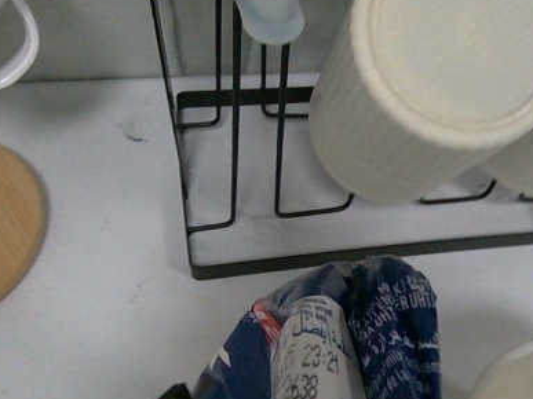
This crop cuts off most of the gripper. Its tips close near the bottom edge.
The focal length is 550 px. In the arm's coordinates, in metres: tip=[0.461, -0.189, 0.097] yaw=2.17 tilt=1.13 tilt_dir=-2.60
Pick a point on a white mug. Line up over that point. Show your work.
White mug: at (449, 59)
Going straight down, the gripper lands at: (358, 389)
Offset right in the image ~ 0.035 m
Offset up in the image ~ 0.114 m
Image right, in the arm's axes = (cos(yaw), sin(yaw)) = (cos(2.17), sin(2.17)) = (-0.564, 0.826)
Image up, in the arm's axes = (-sin(yaw), cos(yaw)) = (-0.826, -0.564)
Move = offset right * image right + offset up * image up = 0.035 * (-0.564, 0.826) + 0.114 * (-0.826, -0.564) = (-0.114, -0.035) m
New position = tip + move = (0.461, -0.189) + (-0.114, -0.035) = (0.347, -0.224) m
Length of the move = sqrt((-0.114)**2 + (-0.035)**2) = 0.119 m
Lined up before moving (within 0.02 m)? 0.119 >= 0.02, so no
